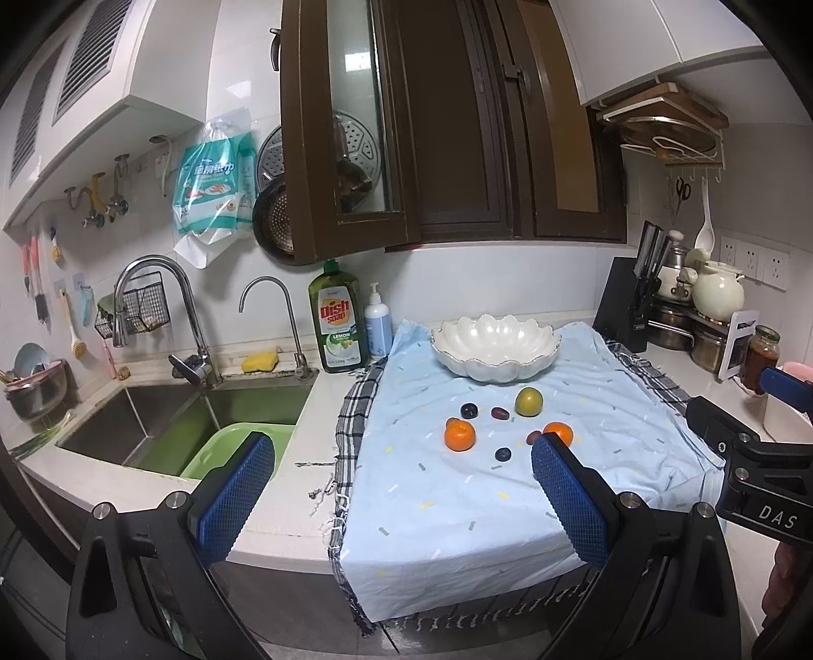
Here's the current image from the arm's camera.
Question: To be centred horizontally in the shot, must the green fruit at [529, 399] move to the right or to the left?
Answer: left

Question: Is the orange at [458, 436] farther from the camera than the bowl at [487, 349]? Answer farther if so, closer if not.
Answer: closer

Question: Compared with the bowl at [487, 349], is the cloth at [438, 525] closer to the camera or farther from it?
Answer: closer

